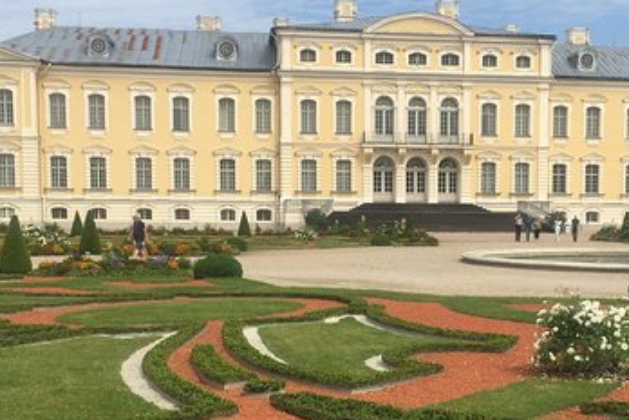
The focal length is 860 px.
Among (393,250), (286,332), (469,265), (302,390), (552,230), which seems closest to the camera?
(302,390)

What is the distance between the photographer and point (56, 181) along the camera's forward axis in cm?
4213

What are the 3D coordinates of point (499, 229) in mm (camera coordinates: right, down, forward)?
(8505, 862, 38807)

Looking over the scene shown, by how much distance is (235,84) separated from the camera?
4238 centimetres

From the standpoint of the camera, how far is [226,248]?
990 inches

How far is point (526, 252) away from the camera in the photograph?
79.8 feet

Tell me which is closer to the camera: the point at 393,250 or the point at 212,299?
the point at 212,299

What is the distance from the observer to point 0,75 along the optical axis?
41.0 m

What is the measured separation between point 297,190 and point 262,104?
4.55 meters

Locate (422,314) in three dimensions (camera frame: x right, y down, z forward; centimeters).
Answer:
(149, 143, 1173)

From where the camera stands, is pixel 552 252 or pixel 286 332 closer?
pixel 286 332

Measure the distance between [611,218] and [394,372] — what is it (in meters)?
37.8

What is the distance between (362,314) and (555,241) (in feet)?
73.4

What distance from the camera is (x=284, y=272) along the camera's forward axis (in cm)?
1967

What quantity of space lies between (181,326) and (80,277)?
7.56m

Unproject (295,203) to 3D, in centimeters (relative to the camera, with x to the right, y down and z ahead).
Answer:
(-87, -30, 4178)

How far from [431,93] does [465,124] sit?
7.46 feet

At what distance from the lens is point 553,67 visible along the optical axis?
43.4 meters

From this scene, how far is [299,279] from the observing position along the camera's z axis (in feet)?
58.4

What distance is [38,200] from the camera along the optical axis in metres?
41.4

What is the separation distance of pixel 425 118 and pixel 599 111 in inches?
358

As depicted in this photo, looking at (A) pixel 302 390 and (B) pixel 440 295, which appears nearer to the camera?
(A) pixel 302 390

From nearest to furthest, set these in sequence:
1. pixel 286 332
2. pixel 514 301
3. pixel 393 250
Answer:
pixel 286 332, pixel 514 301, pixel 393 250
